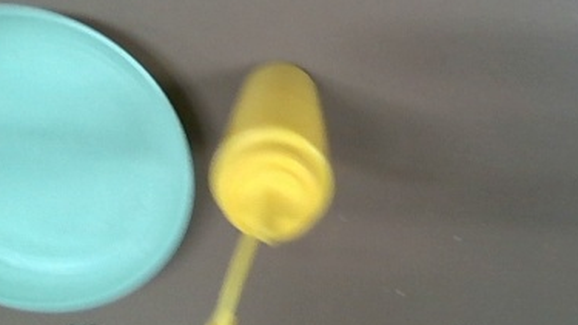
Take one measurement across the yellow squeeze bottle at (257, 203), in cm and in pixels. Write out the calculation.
Actual span ≈ 4.3 cm
Endpoints: (218, 202), (328, 205)
Apparent span = √((328 − 218)² + (205 − 202)²) = 110 px
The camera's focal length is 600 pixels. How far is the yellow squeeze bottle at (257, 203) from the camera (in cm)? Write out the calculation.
Distance from the camera = focal length × actual span / apparent span = 600 × 4.3 / 110 = 23.5 cm
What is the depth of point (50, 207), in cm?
39.1
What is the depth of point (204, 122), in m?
0.38
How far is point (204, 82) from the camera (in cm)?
37.2
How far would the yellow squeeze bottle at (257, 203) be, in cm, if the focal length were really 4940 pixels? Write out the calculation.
Distance from the camera = focal length × actual span / apparent span = 4940 × 4.3 / 110 = 193.1 cm
